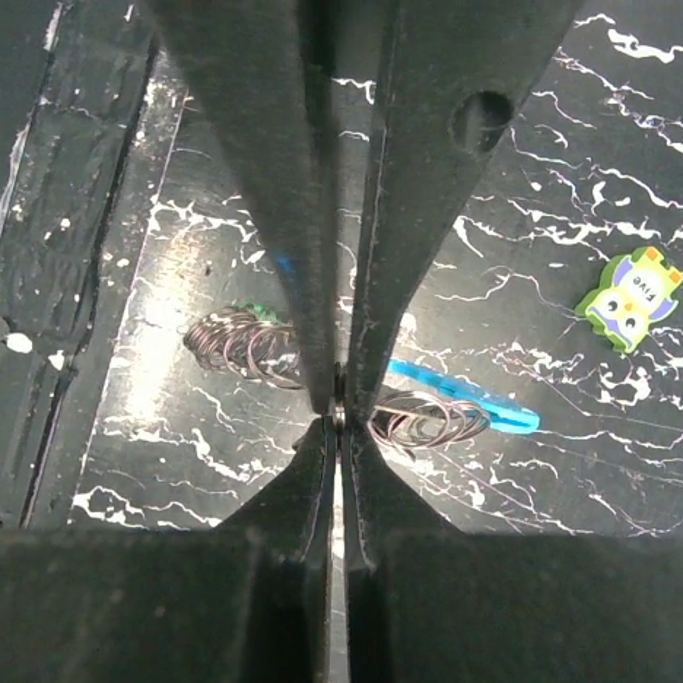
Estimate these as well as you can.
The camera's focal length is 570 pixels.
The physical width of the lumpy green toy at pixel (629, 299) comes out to 6.7 centimeters.
